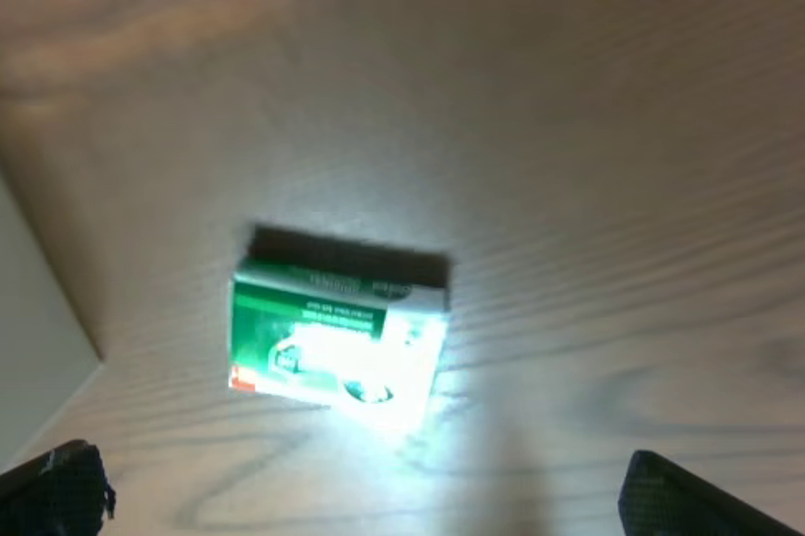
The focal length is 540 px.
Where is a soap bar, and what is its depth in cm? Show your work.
Location: (337, 338)
Endpoints: (231, 330), (436, 363)
Span in the image = sqrt((436 - 231)^2 + (363 - 330)^2) = 208 px
Real span ≈ 8.3 cm
Depth = focal length * real span / span in the image = 540 * 8.3 / 208 = 21.5 cm
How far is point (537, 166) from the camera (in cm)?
20.0
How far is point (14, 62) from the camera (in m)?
0.204
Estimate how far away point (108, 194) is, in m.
0.225
